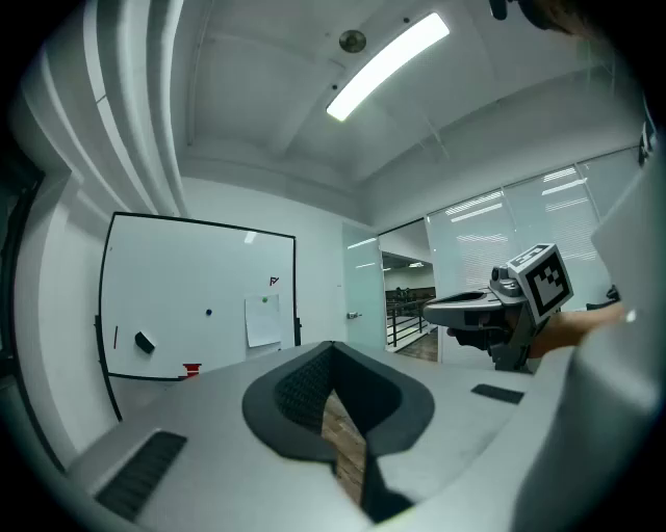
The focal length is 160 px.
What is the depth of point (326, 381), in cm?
9.1
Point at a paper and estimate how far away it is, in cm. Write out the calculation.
Location: (264, 320)
Edge pixels: (244, 322), (280, 320)
Span in pixels = sqrt((280 - 244)**2 + (322 - 320)**2) = 36 px
True span ~ 21.6 cm
Distance from the camera = focal length * true span / span in pixels = 160 * 21.6 / 36 = 96.0 cm
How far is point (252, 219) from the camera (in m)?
1.624
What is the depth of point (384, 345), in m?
2.474
